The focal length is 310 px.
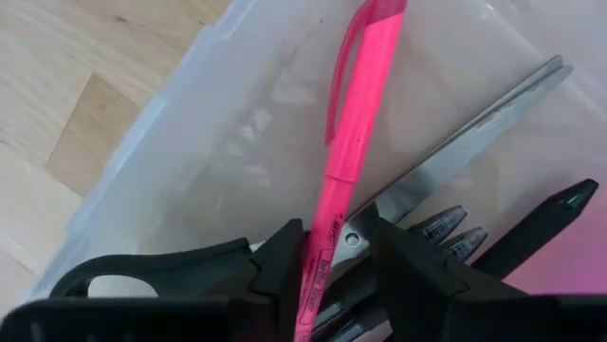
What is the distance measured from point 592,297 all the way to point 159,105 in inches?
4.14

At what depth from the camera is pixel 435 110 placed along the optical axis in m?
0.089

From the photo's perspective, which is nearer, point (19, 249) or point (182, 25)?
point (182, 25)

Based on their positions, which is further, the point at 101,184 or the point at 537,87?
the point at 101,184

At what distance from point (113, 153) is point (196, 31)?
4.9cm

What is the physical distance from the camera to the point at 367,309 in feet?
0.342

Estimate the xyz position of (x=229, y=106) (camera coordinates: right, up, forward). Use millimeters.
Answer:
(-24, 21, 94)

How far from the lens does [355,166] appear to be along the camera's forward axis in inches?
3.54

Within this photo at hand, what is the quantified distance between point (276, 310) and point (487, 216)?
0.073m

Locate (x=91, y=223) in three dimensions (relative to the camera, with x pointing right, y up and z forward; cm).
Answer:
(-7.8, -1.8, 11.0)

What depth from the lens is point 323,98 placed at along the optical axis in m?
0.093

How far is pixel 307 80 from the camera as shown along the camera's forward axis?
92 mm

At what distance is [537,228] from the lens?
92 millimetres

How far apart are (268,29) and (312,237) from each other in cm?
6.3

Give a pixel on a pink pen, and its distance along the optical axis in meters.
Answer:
(346,142), 0.089 meters

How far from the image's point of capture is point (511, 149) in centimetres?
8.9

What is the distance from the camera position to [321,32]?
0.089 meters
